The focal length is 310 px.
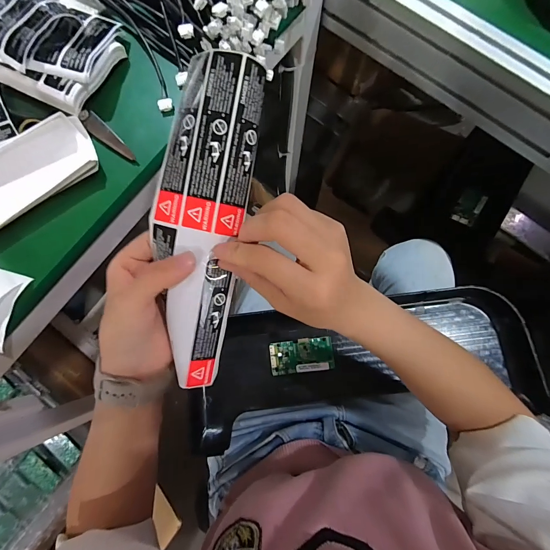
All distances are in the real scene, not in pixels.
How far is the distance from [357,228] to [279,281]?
24.90 inches

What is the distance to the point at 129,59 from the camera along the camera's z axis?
0.357 metres

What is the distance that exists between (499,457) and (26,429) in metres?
0.660

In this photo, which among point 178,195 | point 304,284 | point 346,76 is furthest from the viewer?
point 346,76

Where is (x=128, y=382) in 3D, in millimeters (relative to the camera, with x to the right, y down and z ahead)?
(-111, 82, 236)

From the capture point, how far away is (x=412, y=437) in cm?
44.1

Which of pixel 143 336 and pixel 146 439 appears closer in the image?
pixel 143 336

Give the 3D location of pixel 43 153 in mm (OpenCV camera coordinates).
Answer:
(-243, -128, 327)

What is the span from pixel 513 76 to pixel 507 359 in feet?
1.233

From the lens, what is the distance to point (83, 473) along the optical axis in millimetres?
283

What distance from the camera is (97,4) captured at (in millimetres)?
363

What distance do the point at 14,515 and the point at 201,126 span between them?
93.4 cm

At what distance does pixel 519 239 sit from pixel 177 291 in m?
1.116

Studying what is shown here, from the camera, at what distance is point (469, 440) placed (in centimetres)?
29.7

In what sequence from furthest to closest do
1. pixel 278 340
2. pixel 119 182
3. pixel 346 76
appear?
1. pixel 346 76
2. pixel 278 340
3. pixel 119 182

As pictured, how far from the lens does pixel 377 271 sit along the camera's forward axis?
0.599 meters

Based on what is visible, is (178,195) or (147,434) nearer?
(178,195)

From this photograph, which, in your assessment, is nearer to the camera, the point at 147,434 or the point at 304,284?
the point at 304,284

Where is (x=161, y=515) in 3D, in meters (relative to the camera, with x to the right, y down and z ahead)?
(-0.230, 0.488, 0.631)

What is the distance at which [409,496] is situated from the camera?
0.257 meters

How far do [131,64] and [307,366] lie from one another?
1.477 feet

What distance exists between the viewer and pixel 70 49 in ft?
1.038

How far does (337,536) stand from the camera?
227 mm
